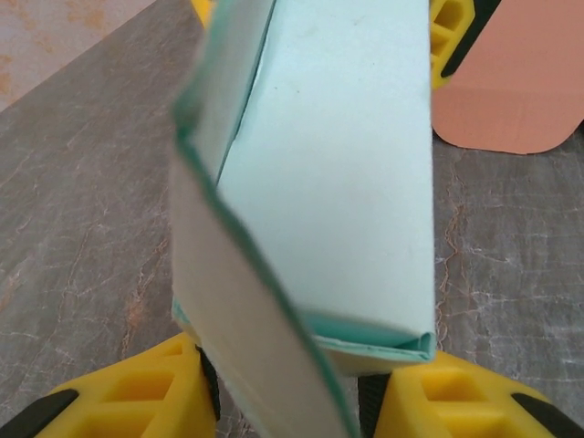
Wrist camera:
Operator: Which is the far one, the surface at <484, 288> or the surface at <319, 162>?
Robot: That's the surface at <484, 288>.
Operator: Which one is more in the foreground, the surface at <32, 131> or the surface at <57, 295>?
Robot: Going with the surface at <57, 295>.
Operator: Estimate the distance from the camera to the surface at <382, 63>. Answer in inches.
Robot: The depth is 3.0 inches.
